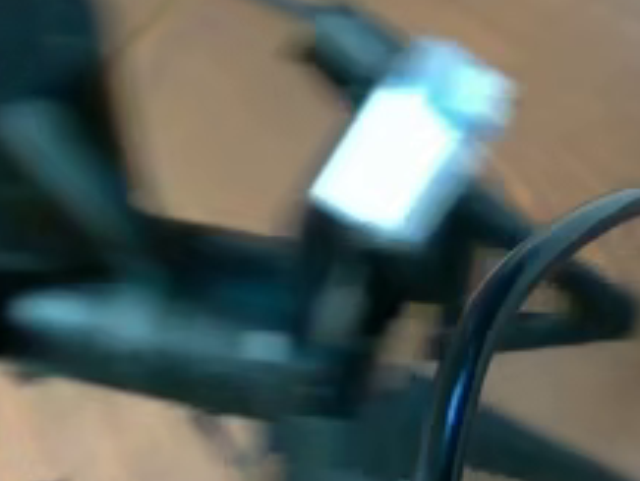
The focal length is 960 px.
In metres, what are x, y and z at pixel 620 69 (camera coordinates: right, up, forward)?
(0.196, 0.111, 0.612)

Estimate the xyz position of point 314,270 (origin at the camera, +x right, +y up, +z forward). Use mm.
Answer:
(-1, -8, 260)

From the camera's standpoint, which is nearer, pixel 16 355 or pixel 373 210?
pixel 373 210

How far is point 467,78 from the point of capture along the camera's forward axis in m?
0.239

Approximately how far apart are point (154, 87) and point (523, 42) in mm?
379

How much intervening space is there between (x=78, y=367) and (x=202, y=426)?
0.414m

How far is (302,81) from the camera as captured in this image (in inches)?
31.26

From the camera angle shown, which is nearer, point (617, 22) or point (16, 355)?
point (16, 355)

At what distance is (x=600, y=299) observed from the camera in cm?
31.3

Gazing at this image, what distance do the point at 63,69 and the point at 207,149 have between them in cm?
59.7

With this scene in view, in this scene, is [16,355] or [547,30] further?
[547,30]

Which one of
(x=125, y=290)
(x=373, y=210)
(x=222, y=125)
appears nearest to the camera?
(x=373, y=210)

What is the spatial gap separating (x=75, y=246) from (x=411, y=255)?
0.089 metres

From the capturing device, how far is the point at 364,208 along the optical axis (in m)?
0.243

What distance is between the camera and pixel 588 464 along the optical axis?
23.2 cm

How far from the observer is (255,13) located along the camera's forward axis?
872mm

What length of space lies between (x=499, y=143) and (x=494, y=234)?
0.346 m

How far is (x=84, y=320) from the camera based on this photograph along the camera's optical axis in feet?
0.897

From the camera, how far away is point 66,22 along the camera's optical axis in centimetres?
24.2

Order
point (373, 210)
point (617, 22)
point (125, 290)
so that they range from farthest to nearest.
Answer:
1. point (617, 22)
2. point (125, 290)
3. point (373, 210)

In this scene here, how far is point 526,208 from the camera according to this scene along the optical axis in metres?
0.606

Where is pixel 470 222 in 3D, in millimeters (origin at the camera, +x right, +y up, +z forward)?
(48, 5, 301)

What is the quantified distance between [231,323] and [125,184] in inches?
1.85
